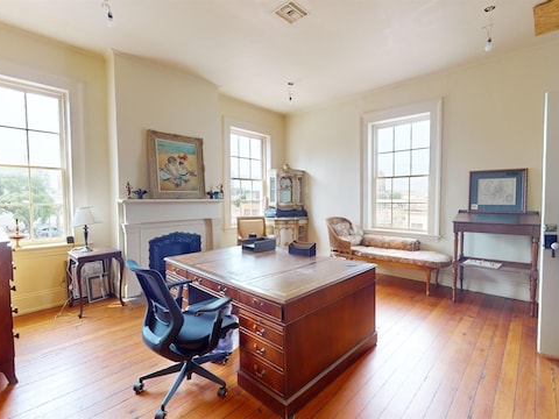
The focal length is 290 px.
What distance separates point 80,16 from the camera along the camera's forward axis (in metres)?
2.81

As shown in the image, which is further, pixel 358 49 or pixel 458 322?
pixel 358 49

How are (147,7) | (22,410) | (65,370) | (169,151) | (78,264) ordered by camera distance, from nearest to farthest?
(22,410)
(65,370)
(147,7)
(78,264)
(169,151)

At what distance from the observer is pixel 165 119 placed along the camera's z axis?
12.6ft

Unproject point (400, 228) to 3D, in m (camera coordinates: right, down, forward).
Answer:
(1.88, 0.30, 4.33)

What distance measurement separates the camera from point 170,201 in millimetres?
3823

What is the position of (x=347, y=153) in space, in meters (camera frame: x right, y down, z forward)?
(1.18, -0.96, 4.82)

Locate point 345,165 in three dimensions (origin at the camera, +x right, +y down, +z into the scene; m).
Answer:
(1.15, -0.75, 4.87)

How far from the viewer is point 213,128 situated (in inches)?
171

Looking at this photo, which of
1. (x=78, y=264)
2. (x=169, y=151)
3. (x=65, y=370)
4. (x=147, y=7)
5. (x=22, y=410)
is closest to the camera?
(x=22, y=410)

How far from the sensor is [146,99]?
367cm

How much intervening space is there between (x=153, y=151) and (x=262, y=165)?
2232mm

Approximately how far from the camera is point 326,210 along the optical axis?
5176mm

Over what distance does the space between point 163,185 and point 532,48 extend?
15.2 ft

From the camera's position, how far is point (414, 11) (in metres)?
2.49

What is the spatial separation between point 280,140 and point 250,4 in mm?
3238

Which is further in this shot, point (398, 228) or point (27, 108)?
point (398, 228)

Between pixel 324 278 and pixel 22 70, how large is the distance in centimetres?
369

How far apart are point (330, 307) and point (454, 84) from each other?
351 cm

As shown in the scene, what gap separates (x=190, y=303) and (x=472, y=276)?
3.42 m

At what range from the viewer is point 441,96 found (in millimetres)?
3732

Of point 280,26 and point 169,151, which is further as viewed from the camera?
point 169,151

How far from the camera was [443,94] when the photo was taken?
372 cm
